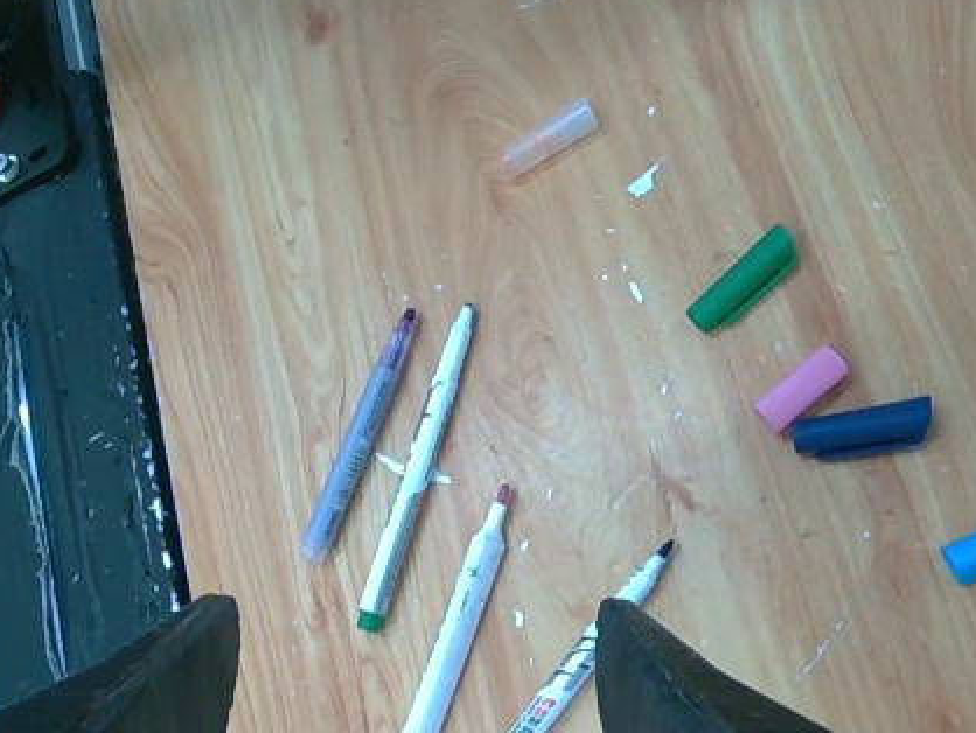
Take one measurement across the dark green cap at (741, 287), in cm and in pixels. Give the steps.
Real size ≈ 4.1 cm
Edges: (699, 325), (792, 241)
Size in pixels = √((792 − 699)² + (325 − 241)²) = 125 px
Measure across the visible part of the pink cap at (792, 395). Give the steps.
Real size ≈ 3.0 cm
Edges: (766, 418), (839, 357)
Size in pixels = √((839 − 766)² + (418 − 357)²) = 95 px
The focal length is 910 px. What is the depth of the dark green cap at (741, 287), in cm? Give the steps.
Distance from the camera = focal length × real size / size in pixels = 910 × 4.1 / 125 = 29.8 cm
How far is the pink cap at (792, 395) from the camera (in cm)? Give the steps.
Distance from the camera = focal length × real size / size in pixels = 910 × 3.0 / 95 = 28.7 cm
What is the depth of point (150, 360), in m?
0.41
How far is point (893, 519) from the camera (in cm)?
28.9
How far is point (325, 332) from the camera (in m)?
0.38
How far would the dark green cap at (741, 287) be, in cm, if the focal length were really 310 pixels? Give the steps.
Distance from the camera = focal length × real size / size in pixels = 310 × 4.1 / 125 = 10.2 cm
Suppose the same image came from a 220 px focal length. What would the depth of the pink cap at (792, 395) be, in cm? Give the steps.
Distance from the camera = focal length × real size / size in pixels = 220 × 3.0 / 95 = 6.9 cm
